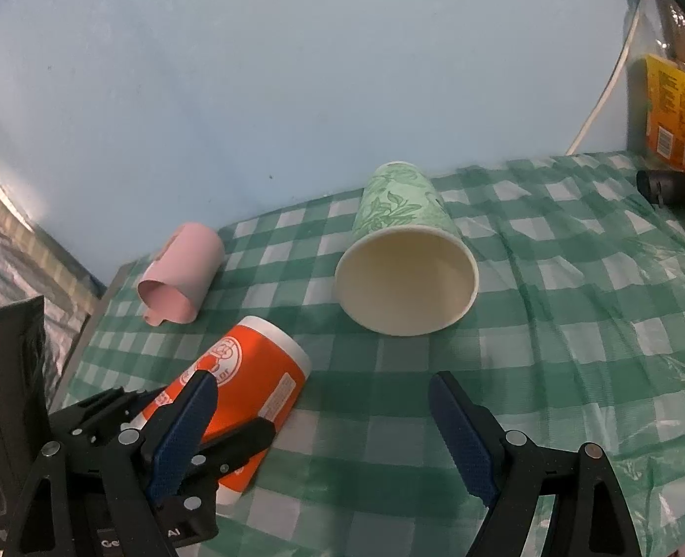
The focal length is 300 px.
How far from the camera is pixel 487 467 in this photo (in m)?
0.06

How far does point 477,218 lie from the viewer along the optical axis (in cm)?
25.4

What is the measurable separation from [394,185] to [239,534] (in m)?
0.26

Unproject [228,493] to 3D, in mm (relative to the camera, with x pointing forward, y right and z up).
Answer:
(136, -65, -125)

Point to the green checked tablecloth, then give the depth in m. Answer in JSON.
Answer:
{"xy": [557, 350], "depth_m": 0.153}

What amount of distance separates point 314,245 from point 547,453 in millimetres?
274

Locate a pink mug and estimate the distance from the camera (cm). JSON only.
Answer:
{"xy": [181, 276], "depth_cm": 26.7}

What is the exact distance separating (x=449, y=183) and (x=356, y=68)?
153mm

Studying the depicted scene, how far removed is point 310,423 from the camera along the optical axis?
0.600ft

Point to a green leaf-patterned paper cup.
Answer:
(405, 267)

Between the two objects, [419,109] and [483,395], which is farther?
[419,109]

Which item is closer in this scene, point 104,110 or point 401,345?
point 401,345

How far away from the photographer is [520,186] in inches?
10.29

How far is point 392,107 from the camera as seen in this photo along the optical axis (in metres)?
0.28

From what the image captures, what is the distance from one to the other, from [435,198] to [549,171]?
187 mm

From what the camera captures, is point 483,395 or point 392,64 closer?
point 483,395

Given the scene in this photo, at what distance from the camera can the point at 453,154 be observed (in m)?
0.31

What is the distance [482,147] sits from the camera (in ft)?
0.97

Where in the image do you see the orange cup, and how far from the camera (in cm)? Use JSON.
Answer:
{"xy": [256, 368], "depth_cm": 15.7}

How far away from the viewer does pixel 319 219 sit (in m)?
0.34

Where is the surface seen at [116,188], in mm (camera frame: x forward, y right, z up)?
(368, -352, 149)
